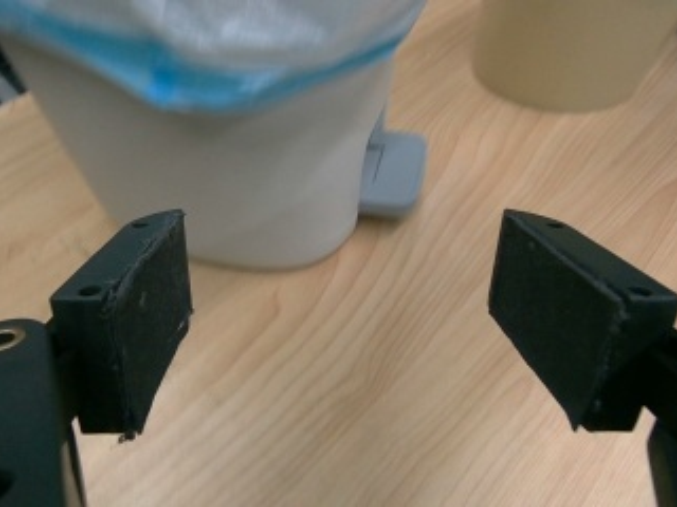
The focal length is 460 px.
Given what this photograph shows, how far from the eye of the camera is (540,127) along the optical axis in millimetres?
359

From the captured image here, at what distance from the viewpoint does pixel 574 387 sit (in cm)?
8.5

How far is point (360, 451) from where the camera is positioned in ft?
0.699

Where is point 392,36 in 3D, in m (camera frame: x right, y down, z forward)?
(0.019, -0.079, 0.168)

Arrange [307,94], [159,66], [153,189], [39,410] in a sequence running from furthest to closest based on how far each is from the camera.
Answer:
[153,189], [307,94], [159,66], [39,410]

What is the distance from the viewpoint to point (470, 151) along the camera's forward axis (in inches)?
13.54

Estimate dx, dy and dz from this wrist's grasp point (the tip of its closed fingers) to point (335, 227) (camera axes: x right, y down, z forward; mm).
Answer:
(-5, -17, 149)

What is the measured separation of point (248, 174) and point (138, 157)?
0.057 m

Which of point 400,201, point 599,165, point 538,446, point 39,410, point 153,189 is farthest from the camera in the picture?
point 599,165

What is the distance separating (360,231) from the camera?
0.296 metres

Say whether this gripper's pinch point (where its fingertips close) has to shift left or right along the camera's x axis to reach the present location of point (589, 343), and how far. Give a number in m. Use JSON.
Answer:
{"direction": "right", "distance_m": 0.040}

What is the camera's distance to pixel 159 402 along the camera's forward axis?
0.227m

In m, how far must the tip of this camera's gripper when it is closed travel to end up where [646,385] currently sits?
0.062

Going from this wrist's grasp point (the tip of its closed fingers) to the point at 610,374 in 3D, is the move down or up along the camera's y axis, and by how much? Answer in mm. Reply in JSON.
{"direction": "down", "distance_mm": 18}

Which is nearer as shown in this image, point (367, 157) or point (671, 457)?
point (671, 457)

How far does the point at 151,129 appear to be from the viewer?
0.646 ft

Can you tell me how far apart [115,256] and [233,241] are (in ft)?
0.567

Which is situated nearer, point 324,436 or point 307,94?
point 307,94

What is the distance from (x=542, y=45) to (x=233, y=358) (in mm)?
302

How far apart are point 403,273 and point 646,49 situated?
0.248 meters

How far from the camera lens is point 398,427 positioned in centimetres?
22.0

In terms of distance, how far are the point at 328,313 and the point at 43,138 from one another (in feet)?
0.967

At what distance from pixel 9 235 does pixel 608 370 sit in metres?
0.352

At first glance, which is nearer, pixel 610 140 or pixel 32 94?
pixel 32 94

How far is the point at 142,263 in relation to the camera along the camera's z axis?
82mm

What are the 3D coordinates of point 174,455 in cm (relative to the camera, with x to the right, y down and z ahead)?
(-7.8, 9.5, 21.2)

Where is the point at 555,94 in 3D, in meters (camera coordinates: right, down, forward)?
(0.164, -0.121, 0.358)
